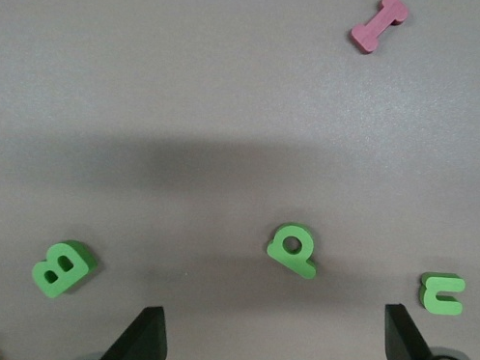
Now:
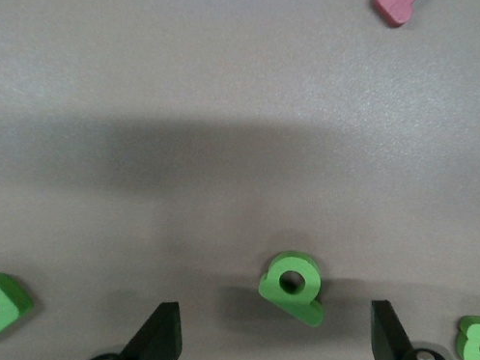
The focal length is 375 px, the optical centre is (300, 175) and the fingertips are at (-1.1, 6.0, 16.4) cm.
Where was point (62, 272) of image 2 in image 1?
[117, 243]
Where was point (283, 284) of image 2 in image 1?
[285, 246]
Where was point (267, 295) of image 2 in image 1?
[273, 255]
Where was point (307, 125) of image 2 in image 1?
[302, 128]
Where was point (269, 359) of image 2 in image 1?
[274, 305]
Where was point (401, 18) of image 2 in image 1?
[370, 48]
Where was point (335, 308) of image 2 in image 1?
[325, 265]
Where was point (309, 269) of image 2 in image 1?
[305, 235]
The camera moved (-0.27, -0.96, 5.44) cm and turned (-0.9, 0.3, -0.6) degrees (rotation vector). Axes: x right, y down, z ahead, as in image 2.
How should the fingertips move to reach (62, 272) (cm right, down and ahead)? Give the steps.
In image 1: (117, 243)
Lens distortion: small
Without the rotation = (117, 243) rotated by (0.9, -0.3, 0.6) degrees = (114, 235)
Shift in x = 114 − 62 = 52 px
Pixels from centre = 114 − 300 = -186 px
Depth = (focal length × move right − pixels from centre × move ahead) / shift = (375 × (-0.27) − (-186) × 5.44) / 52 = (-101.25 − (-1011.84)) / 52 = 910.59 / 52 = 17.5 cm
Right of the camera = (x − centre x) × depth / focal length = (62 − 300) × 17.5 / 375 = -11.1 cm
Down from the camera = (y − centre y) × depth / focal length = (272 − 175) × 17.5 / 375 = 4.5 cm
Offset = (right, down, depth) − fingertips = (-11.1, 4.5, 17.5) − (-1.1, 6.0, 16.4) = (-10.0, -1.5, 1.1) cm
Would the fingertips close on that exact spot? no
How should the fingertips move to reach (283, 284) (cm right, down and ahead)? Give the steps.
In image 1: (285, 246)
Lens distortion: small
Without the rotation = (285, 246) rotated by (0.9, -0.3, 0.6) degrees = (282, 240)
Shift in y = 240 − 284 = -44 px
Pixels from centre = 240 − 175 = 65 px
Depth = (focal length × move down − pixels from centre × move ahead) / shift = (375 × (-0.96) − 65 × 5.44) / (-44) = (-360 − 353.6) / (-44) = -713.6 / (-44) = 16.2 cm
Right of the camera = (x − centre x) × depth / focal length = (283 − 300) × 16.2 / 375 = -0.7 cm
Down from the camera = (y − centre y) × depth / focal length = (284 − 175) × 16.2 / 375 = 4.7 cm
Offset = (right, down, depth) − fingertips = (-0.7, 4.7, 16.2) − (-1.1, 6.0, 16.4) = (0.4, -1.3, -0.2) cm
Would the fingertips close on that exact spot? maybe
